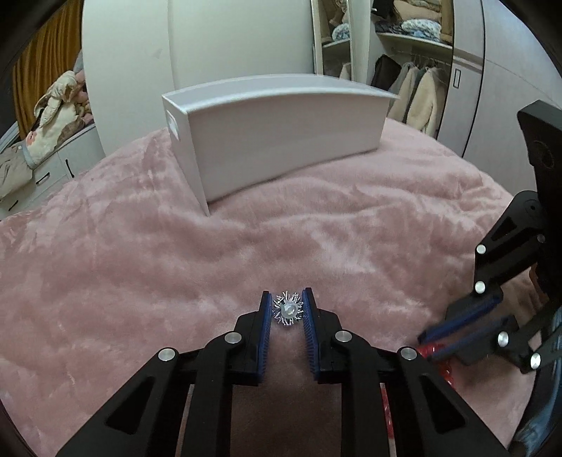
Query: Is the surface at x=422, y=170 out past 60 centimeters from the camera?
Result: no
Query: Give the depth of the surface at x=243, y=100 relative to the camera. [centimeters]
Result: approximately 13.8 centimeters
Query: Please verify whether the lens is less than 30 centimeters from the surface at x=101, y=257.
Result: yes
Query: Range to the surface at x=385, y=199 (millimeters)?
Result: approximately 211 millimeters
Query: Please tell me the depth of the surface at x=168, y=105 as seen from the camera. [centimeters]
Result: approximately 17.4 centimeters
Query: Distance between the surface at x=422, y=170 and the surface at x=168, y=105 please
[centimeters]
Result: approximately 33.7 centimeters
